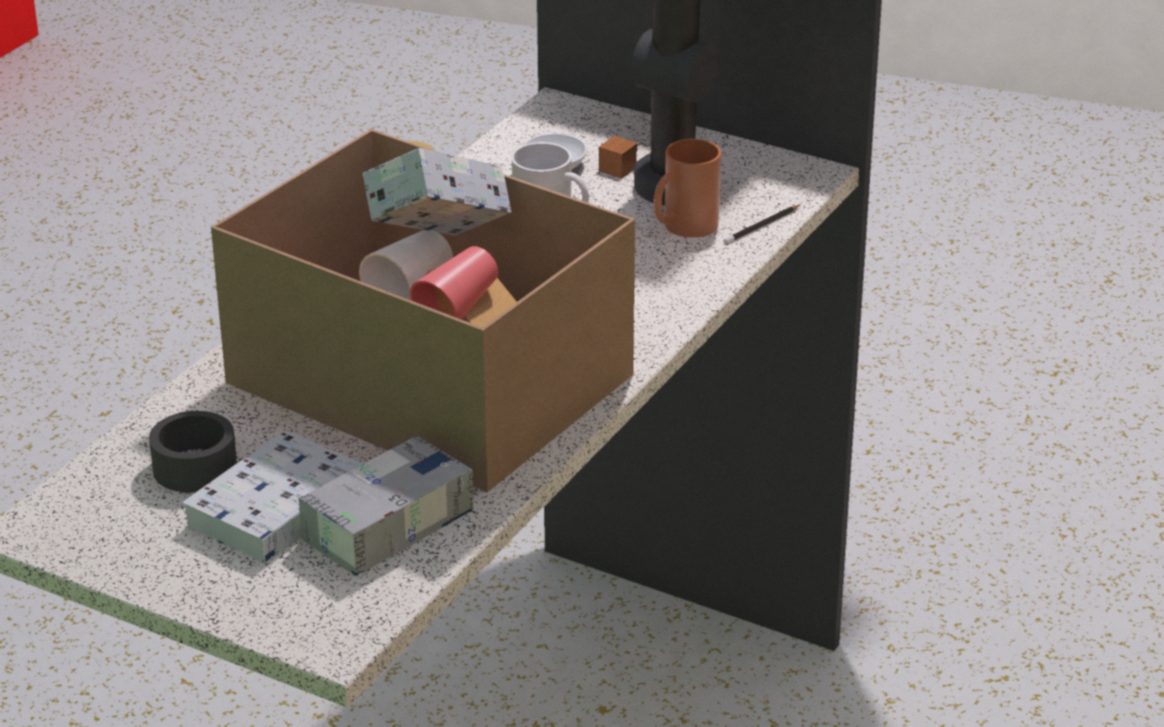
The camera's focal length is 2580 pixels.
Straight-line distance, the cube at (617, 156) to the box at (436, 192): 0.61 meters.
distance from the mug at (690, 188) to the book at (265, 495) is roughly 0.81 meters
The distance between the camera and the cube at (617, 156) comes out to 3.56 meters.
The picture puts the spot at (381, 466) at a depth of 2.90 meters.
The offset in depth of the spot at (59, 39) relative to the box at (436, 192) is 2.93 meters.
Going straight from the spot at (190, 481) to the spot at (274, 283) covers 0.25 meters.
